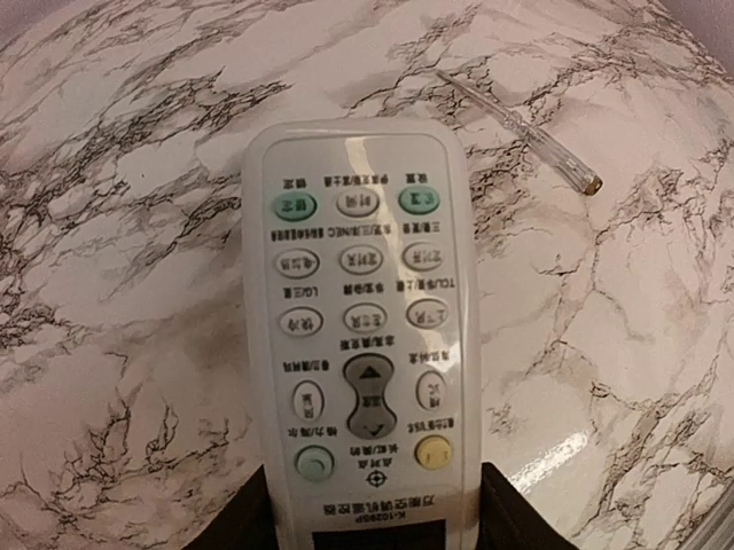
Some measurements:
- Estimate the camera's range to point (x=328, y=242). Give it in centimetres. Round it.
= 7
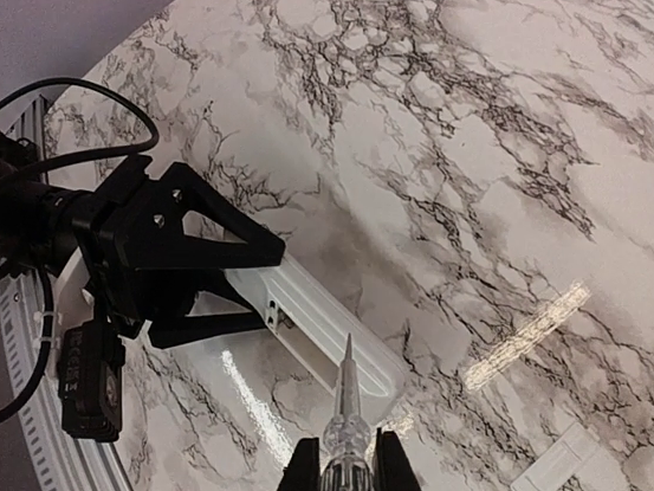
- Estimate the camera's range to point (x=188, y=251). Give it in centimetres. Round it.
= 19
